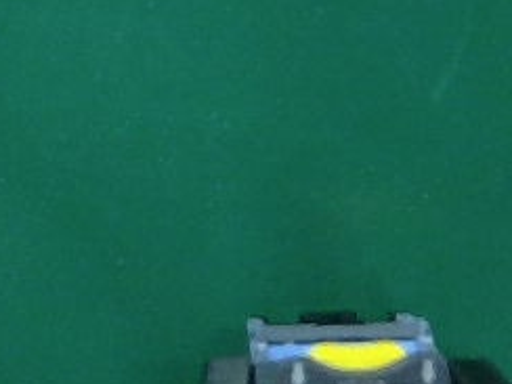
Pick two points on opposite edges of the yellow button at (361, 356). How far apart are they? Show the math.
Real span: about 1.5 cm
Opposite edges: (313, 358), (406, 355)
Span in the image = sqrt((406 - 313)^2 + (358 - 355)^2) = 93 px
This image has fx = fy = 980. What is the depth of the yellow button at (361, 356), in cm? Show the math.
Depth = focal length * real span / span in the image = 980 * 1.5 / 93 = 15.8 cm
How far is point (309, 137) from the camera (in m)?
0.175
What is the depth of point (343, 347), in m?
0.150
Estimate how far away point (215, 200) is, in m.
0.177
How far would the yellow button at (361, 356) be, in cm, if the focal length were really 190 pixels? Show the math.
Depth = focal length * real span / span in the image = 190 * 1.5 / 93 = 3.1 cm
